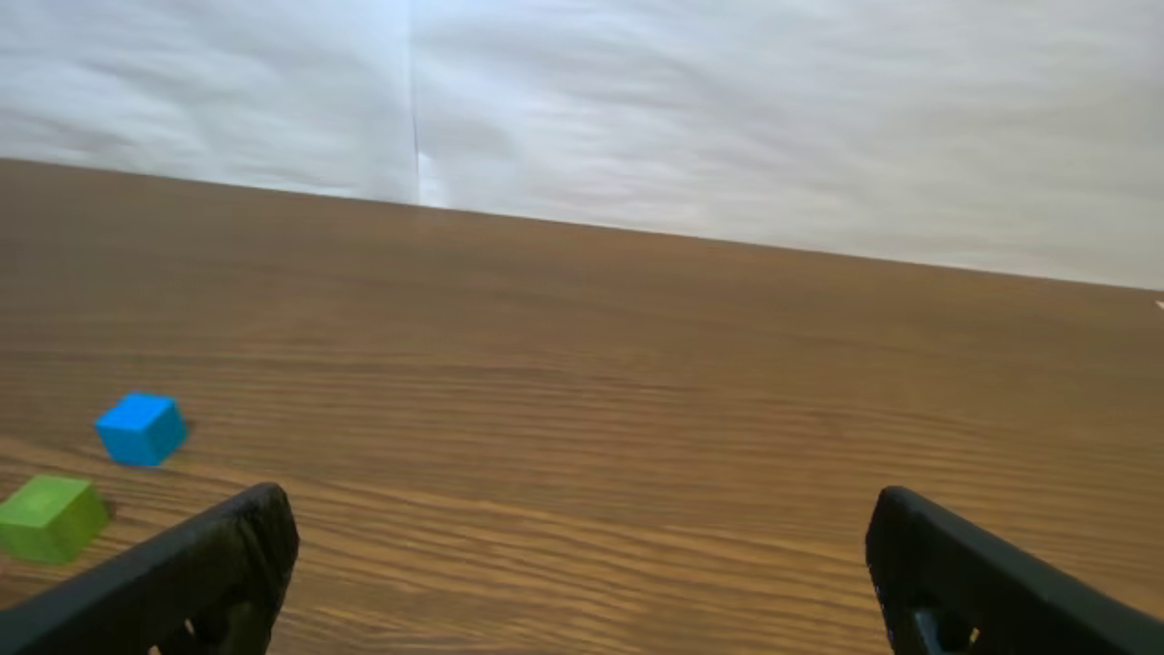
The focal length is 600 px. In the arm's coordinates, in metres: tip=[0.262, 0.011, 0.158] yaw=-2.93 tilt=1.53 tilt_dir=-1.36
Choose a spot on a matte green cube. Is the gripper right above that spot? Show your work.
Matte green cube: pixel (55, 517)
Where the gripper would land: below the picture
Error right in the picture: about -0.219 m
Error up in the picture: about 0.105 m
Picture right, in the arm's axes = (cos(yaw), sin(yaw)) = (cos(-2.93), sin(-2.93)) = (-0.978, -0.210)
Picture up, in the arm's axes = (-sin(yaw), cos(yaw)) = (0.210, -0.978)
Move = error right * picture right + error up * picture up = -0.219 * (-0.978, -0.210) + 0.105 * (0.210, -0.978) = (0.236, -0.057) m
Goal = tip + move = (0.262, 0.011) + (0.236, -0.057) = (0.498, -0.046) m
Distance to move = sqrt(0.236^2 + (-0.057)^2) = 0.243 m
Lined up (within 0.02 m)? 0.243 >= 0.02, so no
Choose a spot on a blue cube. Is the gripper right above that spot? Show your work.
Blue cube: pixel (139, 426)
Where the gripper would land: below the picture
Error right in the picture: about -0.221 m
Error up in the picture: about 0.164 m
Picture right, in the arm's axes = (cos(yaw), sin(yaw)) = (cos(-2.93), sin(-2.93)) = (-0.978, -0.210)
Picture up, in the arm's axes = (-sin(yaw), cos(yaw)) = (0.210, -0.978)
Move = error right * picture right + error up * picture up = -0.221 * (-0.978, -0.210) + 0.164 * (0.210, -0.978) = (0.251, -0.114) m
Goal = tip + move = (0.262, 0.011) + (0.251, -0.114) = (0.513, -0.103) m
Distance to move = sqrt(0.251^2 + (-0.114)^2) = 0.276 m
Lined up (within 0.02 m)? 0.276 >= 0.02, so no
